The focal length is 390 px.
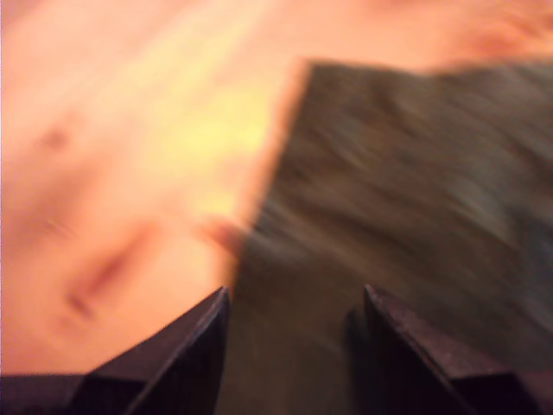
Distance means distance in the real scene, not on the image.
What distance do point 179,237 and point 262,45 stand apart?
0.420 ft

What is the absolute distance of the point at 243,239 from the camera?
179mm

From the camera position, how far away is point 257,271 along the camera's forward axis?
0.172 meters

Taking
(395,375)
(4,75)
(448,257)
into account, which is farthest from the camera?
(4,75)

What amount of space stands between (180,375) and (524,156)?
0.550 feet

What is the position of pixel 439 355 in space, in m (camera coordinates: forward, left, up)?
(0.085, -0.033, -0.030)

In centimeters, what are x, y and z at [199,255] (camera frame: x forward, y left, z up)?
(17.8, 4.0, -1.8)

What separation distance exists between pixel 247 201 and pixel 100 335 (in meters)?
0.086

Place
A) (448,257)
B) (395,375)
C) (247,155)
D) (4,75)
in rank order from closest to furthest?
1. (395,375)
2. (448,257)
3. (247,155)
4. (4,75)

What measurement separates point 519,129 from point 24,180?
249 millimetres

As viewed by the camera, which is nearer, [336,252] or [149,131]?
[336,252]

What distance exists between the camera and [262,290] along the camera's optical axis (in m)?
0.168

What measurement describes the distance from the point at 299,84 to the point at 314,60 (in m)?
0.020

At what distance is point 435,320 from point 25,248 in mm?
190

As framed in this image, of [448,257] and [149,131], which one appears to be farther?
[149,131]

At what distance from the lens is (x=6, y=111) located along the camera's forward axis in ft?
0.767

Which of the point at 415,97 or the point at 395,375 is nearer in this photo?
the point at 395,375

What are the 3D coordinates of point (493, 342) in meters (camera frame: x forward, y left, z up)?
(0.144, -0.076, -0.047)

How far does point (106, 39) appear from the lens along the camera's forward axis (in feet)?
0.828

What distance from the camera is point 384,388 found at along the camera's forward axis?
0.112 meters

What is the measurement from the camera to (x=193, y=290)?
0.172m

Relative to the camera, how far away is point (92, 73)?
0.786ft

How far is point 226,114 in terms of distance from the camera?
0.214 meters
